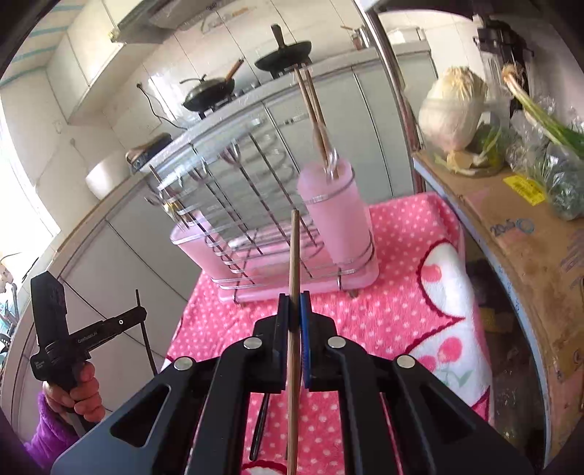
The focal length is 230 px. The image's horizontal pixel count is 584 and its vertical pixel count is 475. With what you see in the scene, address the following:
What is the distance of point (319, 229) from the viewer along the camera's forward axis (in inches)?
9.84

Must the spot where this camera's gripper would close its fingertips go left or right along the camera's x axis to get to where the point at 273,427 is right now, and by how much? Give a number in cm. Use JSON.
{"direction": "left", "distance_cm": 2.5}

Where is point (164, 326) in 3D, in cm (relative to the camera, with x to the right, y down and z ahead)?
(-63.3, 41.9, 91.9)

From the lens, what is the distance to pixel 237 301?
35.4 centimetres

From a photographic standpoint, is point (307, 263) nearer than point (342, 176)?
No

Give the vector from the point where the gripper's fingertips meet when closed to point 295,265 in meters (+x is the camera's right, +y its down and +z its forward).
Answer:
(0.000, -0.022, 0.005)

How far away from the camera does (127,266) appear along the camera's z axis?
82.1 centimetres

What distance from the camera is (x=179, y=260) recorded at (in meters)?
1.18

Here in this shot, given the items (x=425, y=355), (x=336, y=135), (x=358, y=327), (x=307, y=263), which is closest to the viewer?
(x=425, y=355)

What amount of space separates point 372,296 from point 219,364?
0.26m

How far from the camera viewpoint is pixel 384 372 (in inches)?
2.63

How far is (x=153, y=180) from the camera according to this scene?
104.2 centimetres

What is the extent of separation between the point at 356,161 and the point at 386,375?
3.341ft

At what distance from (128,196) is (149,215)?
16.6 centimetres

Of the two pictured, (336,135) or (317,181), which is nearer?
(317,181)

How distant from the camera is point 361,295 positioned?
0.29m

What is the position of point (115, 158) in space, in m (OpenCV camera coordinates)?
(-1.103, -0.513, 1.001)

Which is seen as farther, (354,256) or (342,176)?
(354,256)

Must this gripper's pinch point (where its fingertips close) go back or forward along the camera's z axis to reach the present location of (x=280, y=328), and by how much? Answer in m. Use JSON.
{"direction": "back", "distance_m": 0.037}

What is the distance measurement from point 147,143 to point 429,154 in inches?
51.19

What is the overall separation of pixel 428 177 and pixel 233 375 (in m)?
0.49

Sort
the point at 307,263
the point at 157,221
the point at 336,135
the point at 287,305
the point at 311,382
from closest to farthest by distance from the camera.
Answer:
the point at 311,382
the point at 287,305
the point at 307,263
the point at 336,135
the point at 157,221

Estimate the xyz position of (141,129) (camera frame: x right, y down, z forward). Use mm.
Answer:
(-1213, -892, 1336)

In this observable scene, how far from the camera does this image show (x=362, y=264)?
27.3 centimetres

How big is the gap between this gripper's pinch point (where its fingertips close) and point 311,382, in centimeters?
6.4

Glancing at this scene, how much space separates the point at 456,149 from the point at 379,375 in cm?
40.4

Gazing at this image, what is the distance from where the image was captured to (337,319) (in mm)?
284
